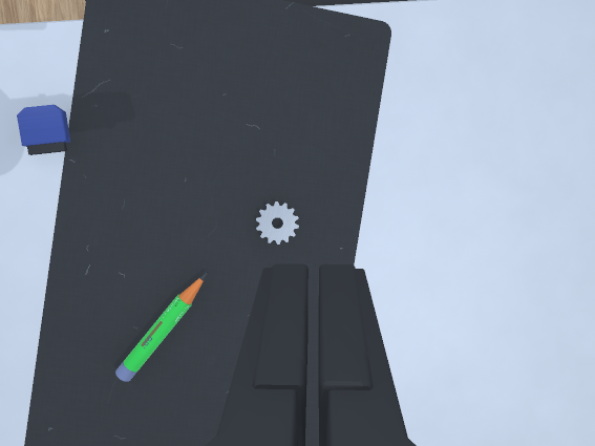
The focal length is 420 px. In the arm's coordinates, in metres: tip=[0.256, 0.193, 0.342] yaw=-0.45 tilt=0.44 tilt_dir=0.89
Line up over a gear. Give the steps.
Gear: at (280, 231)
Going straight down, the gripper lands at: (281, 222)
Gap right in the picture: about -0.002 m
Gap up in the picture: about -0.008 m
Picture right, in the arm's axes = (cos(yaw), sin(yaw)) = (cos(-0.45), sin(-0.45)) = (0.900, -0.435)
Picture up, in the arm's axes = (-sin(yaw), cos(yaw)) = (0.435, 0.900)
Move = gap right * picture right + gap up * picture up = -0.002 * (0.900, -0.435) + (-0.008) * (0.435, 0.900) = (-0.005, -0.006) m
Goal = tip + move = (0.256, 0.193) + (-0.005, -0.006) = (0.251, 0.187) m
Distance to move = sqrt((-0.005)^2 + (-0.006)^2) = 0.008 m
Lined up before moving (within 0.02 m)? 0.008 < 0.02, so yes
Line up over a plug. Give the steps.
Plug: at (43, 129)
Going straight down, the gripper lands at: (281, 222)
Gap right in the picture: about -0.210 m
Gap up in the picture: about 0.083 m
Picture right, in the arm's axes = (cos(yaw), sin(yaw)) = (cos(-0.45), sin(-0.45)) = (0.900, -0.435)
Picture up, in the arm's axes = (-sin(yaw), cos(yaw)) = (0.435, 0.900)
Move = gap right * picture right + gap up * picture up = -0.210 * (0.900, -0.435) + 0.083 * (0.435, 0.900) = (-0.153, 0.166) m
Goal = tip + move = (0.256, 0.193) + (-0.153, 0.166) = (0.103, 0.359) m
Distance to move = sqrt((-0.153)^2 + 0.166^2) = 0.226 m
Lined up before moving (within 0.02 m)? 0.226 >= 0.02, so no
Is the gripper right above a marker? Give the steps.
Marker: at (158, 332)
Going straight down, the gripper lands at: (281, 222)
Gap right in the picture: about -0.111 m
Gap up in the picture: about -0.098 m
Picture right, in the arm's axes = (cos(yaw), sin(yaw)) = (cos(-0.45), sin(-0.45)) = (0.900, -0.435)
Picture up, in the arm's axes = (-sin(yaw), cos(yaw)) = (0.435, 0.900)
Move = gap right * picture right + gap up * picture up = -0.111 * (0.900, -0.435) + (-0.098) * (0.435, 0.900) = (-0.143, -0.040) m
Goal = tip + move = (0.256, 0.193) + (-0.143, -0.040) = (0.113, 0.153) m
Distance to move = sqrt((-0.143)^2 + (-0.040)^2) = 0.148 m
Lined up (within 0.02 m)? 0.148 >= 0.02, so no
